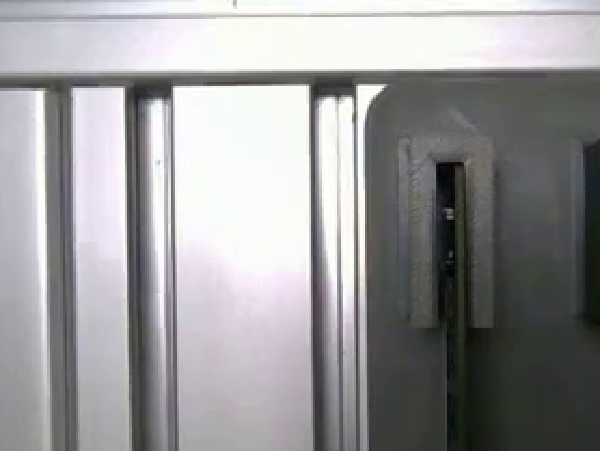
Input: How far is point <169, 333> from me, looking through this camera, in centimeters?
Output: about 19.4 cm
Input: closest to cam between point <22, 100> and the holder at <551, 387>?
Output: the holder at <551, 387>
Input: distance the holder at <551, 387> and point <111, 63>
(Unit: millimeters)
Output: about 116 mm
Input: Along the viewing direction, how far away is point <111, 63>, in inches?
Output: about 7.6 in
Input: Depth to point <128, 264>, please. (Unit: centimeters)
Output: about 19.3 cm
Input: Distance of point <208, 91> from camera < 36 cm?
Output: yes
